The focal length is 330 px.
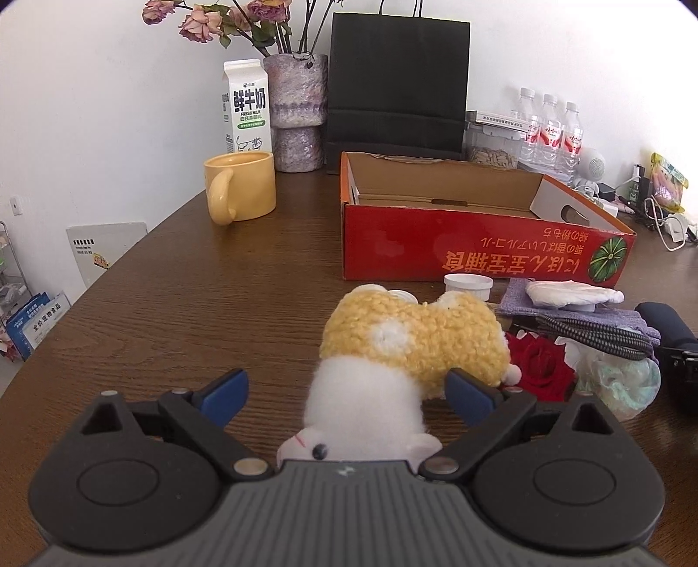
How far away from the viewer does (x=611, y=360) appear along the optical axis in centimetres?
14.2

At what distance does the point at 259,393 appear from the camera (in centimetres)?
18.5

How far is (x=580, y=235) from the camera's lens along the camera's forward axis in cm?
25.2

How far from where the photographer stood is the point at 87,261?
901 millimetres

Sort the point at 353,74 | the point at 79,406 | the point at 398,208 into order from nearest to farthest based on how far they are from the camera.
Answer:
the point at 79,406 → the point at 398,208 → the point at 353,74

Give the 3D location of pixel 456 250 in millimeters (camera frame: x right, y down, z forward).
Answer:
(92, -35, 265)

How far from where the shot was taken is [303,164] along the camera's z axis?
0.599 meters

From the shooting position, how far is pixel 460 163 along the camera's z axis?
0.431 m

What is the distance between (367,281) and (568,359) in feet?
0.579

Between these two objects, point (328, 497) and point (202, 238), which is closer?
point (328, 497)

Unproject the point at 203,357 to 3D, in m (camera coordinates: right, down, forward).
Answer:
(-0.099, 0.046, 0.206)

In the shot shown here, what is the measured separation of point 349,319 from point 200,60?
760 millimetres

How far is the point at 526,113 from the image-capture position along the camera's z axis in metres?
0.549

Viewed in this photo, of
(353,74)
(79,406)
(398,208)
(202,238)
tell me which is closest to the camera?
(79,406)

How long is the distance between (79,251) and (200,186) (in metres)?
0.624

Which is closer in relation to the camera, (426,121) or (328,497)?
(328,497)

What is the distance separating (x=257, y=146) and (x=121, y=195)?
551 mm

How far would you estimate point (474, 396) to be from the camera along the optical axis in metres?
0.109

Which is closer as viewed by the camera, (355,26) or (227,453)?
(227,453)

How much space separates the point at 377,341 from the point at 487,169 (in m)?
0.407

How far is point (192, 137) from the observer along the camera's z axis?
66.7 cm

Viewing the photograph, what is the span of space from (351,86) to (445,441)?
22.52 inches

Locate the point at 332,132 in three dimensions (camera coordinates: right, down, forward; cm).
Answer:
(-2.8, -29.6, 55.8)
